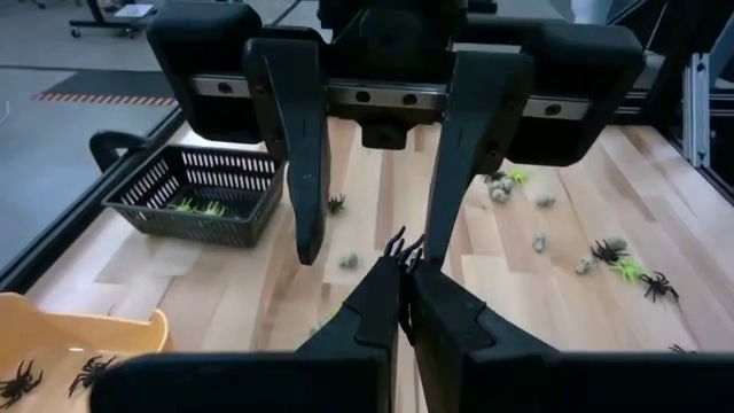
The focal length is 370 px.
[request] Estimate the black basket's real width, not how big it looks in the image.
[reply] 0.158 m
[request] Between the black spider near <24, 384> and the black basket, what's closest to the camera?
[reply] The black spider
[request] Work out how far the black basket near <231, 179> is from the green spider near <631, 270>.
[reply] 0.431 m
